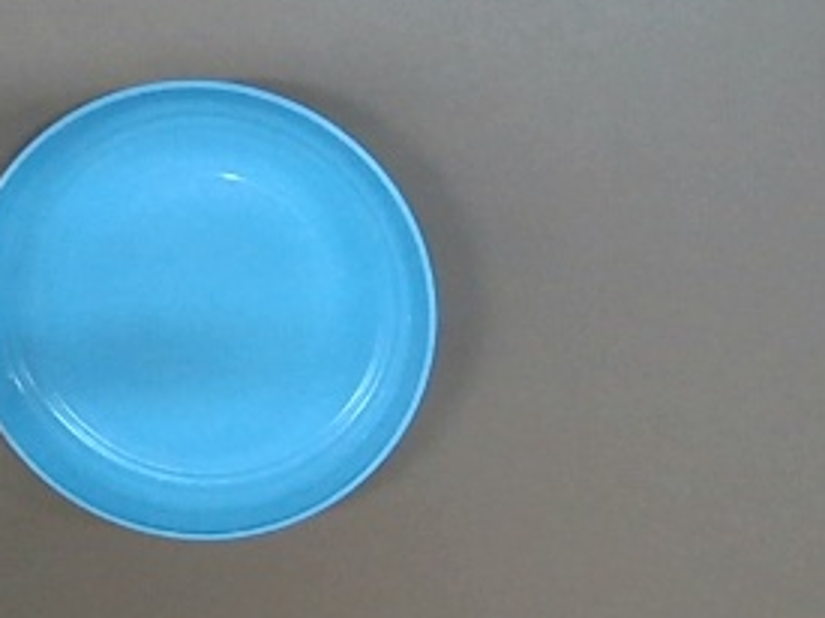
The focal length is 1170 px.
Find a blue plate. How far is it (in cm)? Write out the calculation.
Pixel: (202, 313)
Opposite edges: (199, 82), (199, 538)
Apparent size = 538 - 82 = 456 px
Actual size ≈ 19.6 cm
Depth = focal length × actual size / apparent size = 1170 × 19.6 / 456 = 50.3 cm
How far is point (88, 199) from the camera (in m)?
0.49
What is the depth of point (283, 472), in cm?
51.0
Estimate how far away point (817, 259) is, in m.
0.49
